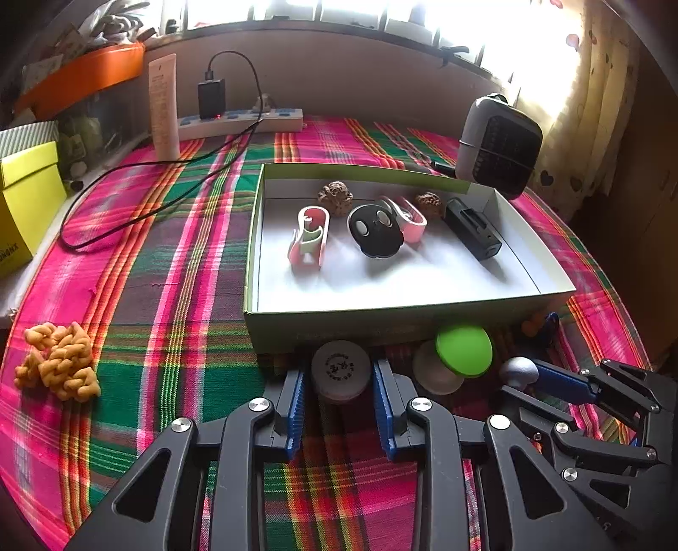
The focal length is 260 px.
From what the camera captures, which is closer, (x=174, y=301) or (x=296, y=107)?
(x=174, y=301)

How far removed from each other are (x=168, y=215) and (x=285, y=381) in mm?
188

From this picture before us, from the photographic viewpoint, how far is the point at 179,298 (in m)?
0.14

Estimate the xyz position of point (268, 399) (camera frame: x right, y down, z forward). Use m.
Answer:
(-0.024, 0.039, 0.083)

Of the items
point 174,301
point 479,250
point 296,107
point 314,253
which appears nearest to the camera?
point 174,301

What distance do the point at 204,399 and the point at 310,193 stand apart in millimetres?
178

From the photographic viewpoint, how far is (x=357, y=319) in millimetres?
112

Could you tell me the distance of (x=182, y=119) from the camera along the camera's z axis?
0.32m

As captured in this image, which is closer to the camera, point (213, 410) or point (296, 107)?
point (213, 410)

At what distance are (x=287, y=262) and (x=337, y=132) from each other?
0.31 m

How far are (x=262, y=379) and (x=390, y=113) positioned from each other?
59.9cm

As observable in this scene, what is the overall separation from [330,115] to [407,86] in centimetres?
19.4

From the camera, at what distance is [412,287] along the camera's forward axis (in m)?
0.17

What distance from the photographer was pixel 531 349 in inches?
5.92

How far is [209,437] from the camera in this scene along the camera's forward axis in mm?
64

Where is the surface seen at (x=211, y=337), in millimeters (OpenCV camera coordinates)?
(-68, 26, 127)

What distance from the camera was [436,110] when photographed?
498 mm

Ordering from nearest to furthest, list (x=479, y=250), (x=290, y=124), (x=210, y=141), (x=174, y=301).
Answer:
(x=174, y=301), (x=479, y=250), (x=210, y=141), (x=290, y=124)

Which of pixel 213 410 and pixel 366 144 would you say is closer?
pixel 213 410

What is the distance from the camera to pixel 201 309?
13.7 cm

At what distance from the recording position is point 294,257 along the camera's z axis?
6.39 inches

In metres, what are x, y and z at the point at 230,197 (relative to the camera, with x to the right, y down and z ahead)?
(-0.096, -0.080, 0.208)

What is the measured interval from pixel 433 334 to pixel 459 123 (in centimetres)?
65.1
